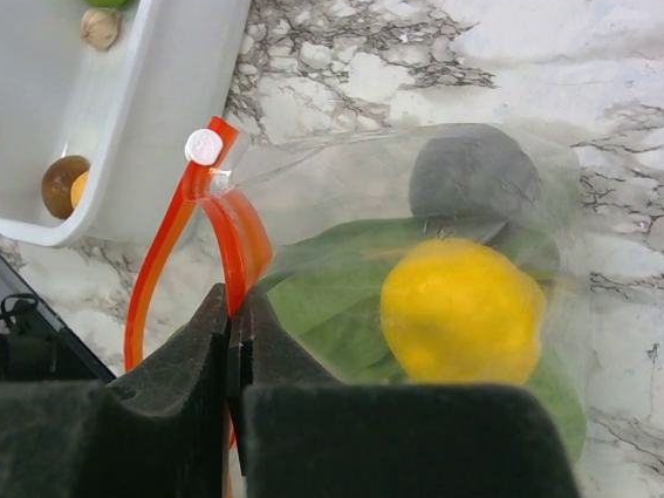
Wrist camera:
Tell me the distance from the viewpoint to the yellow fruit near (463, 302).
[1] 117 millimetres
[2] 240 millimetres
[2]
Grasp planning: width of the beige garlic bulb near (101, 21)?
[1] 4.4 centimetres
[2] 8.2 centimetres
[1]
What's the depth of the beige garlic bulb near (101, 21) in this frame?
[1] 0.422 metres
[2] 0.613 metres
[2]
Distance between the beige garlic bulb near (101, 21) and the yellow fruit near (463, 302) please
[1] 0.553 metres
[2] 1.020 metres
[1]
